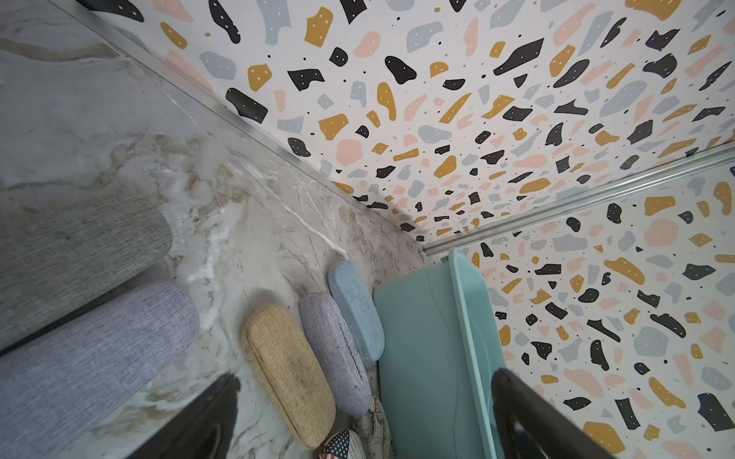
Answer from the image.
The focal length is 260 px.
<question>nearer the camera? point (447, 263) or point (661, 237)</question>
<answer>point (447, 263)</answer>
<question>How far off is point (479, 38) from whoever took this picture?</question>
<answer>about 12.4 inches</answer>
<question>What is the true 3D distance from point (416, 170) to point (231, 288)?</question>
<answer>about 15.5 inches</answer>
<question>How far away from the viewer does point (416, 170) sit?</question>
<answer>about 20.6 inches</answer>
